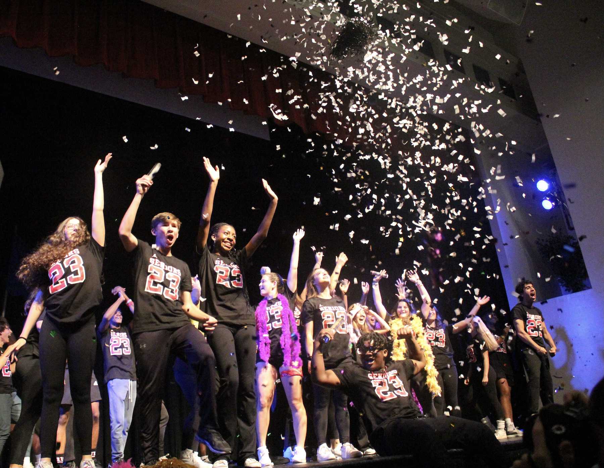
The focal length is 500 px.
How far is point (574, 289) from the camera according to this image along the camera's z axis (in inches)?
299

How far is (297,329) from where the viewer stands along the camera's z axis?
4.57m

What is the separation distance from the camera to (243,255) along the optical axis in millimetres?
3783

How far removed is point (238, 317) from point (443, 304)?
4.76 metres

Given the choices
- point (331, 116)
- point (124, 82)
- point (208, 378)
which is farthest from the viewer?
point (331, 116)

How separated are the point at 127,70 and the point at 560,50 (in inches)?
236

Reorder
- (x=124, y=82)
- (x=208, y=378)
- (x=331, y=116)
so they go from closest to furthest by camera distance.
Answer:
(x=208, y=378), (x=124, y=82), (x=331, y=116)

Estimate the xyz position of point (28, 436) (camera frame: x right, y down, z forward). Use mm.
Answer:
(-1676, 1236, 3033)

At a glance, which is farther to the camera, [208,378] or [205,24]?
[205,24]

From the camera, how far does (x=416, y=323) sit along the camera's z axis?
514 cm

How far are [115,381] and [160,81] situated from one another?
289cm

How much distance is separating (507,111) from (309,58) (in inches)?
150

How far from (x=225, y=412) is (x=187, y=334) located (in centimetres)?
54

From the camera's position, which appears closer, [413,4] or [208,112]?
[208,112]

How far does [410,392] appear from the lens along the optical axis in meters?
3.46

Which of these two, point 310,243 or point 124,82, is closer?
point 124,82

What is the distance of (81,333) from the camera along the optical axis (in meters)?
2.87

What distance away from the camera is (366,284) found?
553 cm

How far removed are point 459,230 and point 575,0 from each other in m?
3.58

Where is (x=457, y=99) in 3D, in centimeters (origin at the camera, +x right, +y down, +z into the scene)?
(249, -215, 795)

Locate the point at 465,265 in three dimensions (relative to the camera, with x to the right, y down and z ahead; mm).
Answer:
(2569, 495, 7785)

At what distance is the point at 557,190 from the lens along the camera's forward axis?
27.9 feet

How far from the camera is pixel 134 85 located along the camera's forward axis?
525 centimetres
